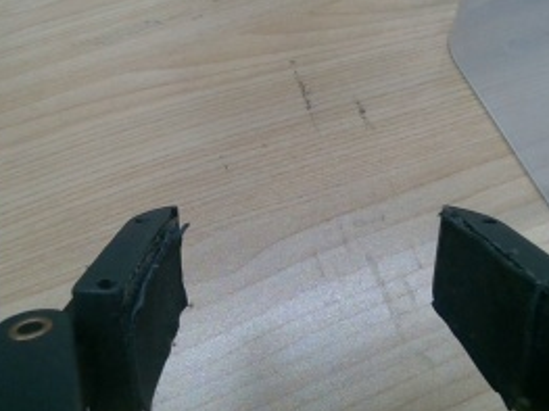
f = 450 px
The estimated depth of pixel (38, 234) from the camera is 7.5 inches.
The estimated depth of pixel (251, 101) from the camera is 8.2 inches.
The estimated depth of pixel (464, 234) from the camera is 3.6 inches.
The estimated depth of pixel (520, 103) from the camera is 6.7 inches.
